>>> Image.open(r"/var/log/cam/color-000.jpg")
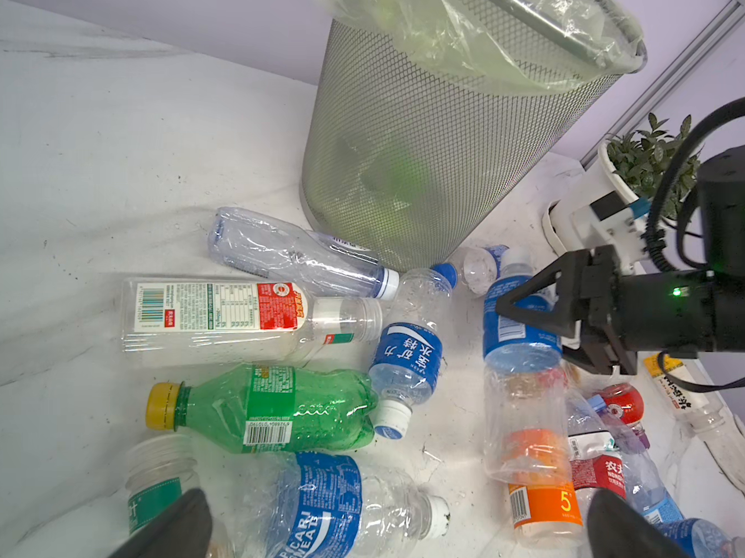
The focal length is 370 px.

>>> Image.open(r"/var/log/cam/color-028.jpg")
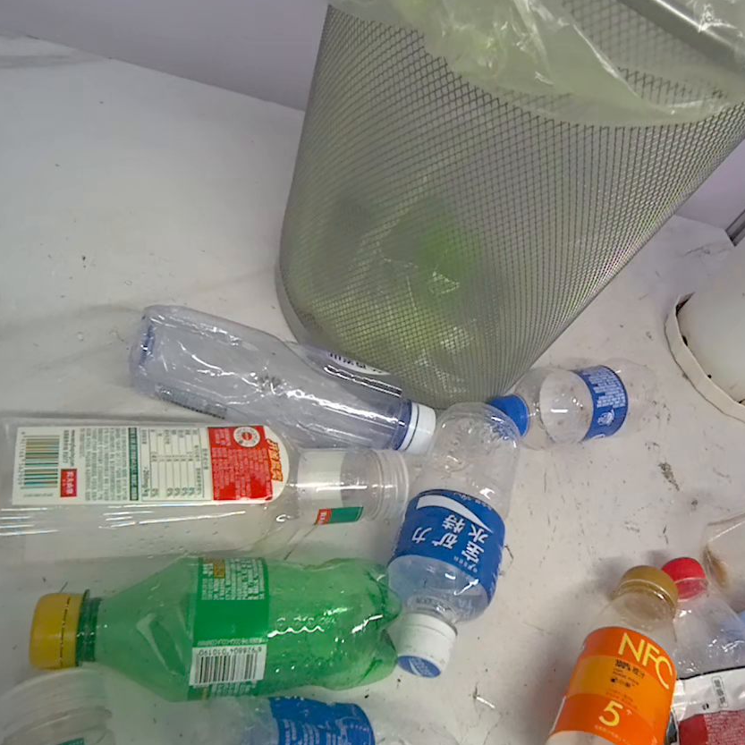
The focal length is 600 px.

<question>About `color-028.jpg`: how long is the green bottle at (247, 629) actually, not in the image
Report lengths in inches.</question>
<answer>6.1 inches</answer>
